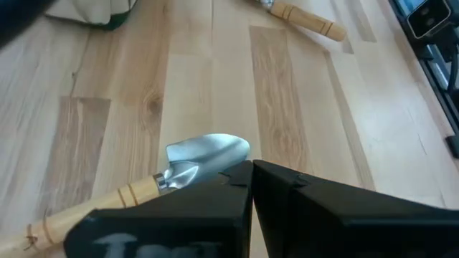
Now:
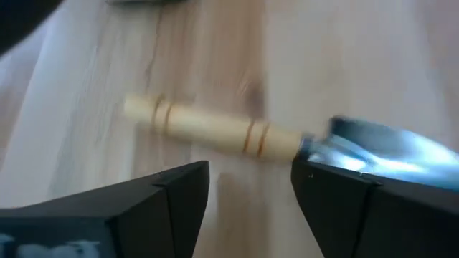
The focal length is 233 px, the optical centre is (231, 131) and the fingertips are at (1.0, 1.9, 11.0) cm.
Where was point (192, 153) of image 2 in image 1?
[102, 148]
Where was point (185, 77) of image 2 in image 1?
[104, 86]
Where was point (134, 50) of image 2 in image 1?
[63, 58]
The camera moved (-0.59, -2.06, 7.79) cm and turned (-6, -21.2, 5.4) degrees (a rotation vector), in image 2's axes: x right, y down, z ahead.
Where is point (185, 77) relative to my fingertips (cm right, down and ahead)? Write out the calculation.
Same point in image 1: (104, 86)
Lens distortion: small, but the point shifts too little to triangulate reliably
Depth ≈ 14.9 cm
Right of the camera = (x - centre x) · depth / focal length = (185 - 231) · 14.9 / 233 = -2.9 cm
Down from the camera = (y - centre y) · depth / focal length = (77 - 131) · 14.9 / 233 = -3.5 cm
Offset = (right, down, depth) - fingertips = (-2.9, -3.5, 14.9) - (1.0, 1.9, 11.0) = (-3.9, -5.4, 3.9) cm
Between the fingers? no
